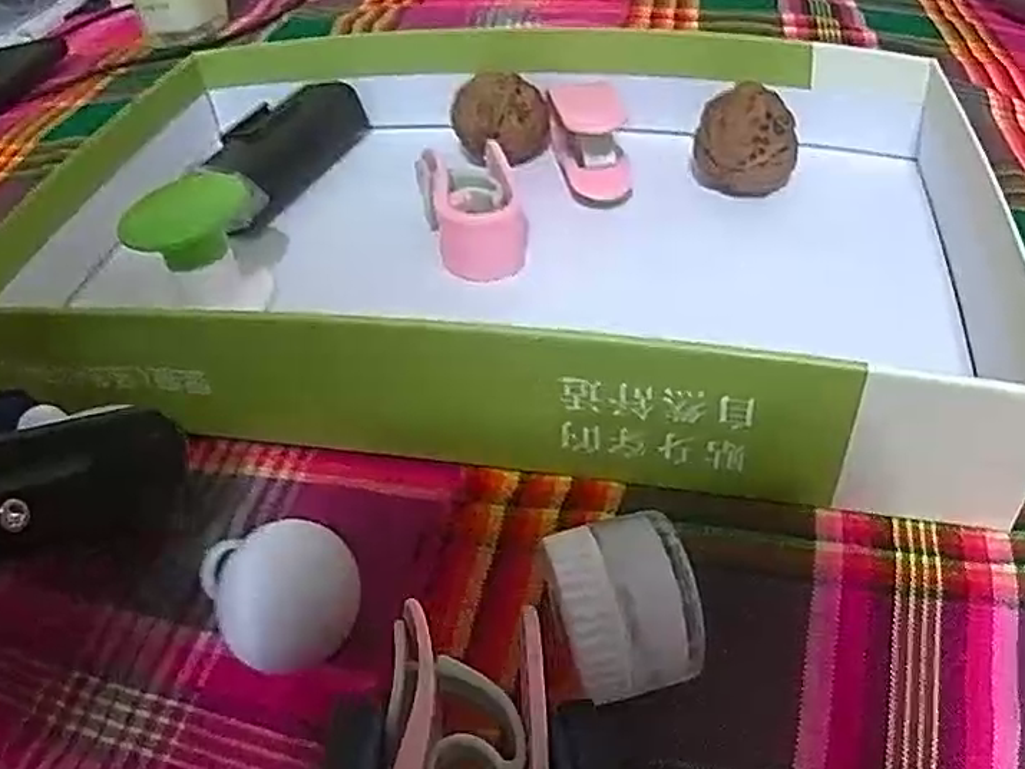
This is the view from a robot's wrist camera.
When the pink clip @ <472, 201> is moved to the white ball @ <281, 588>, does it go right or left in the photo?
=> Left.
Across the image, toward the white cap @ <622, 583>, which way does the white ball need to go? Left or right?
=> Right.
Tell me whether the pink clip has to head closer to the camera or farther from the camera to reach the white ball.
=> Closer.
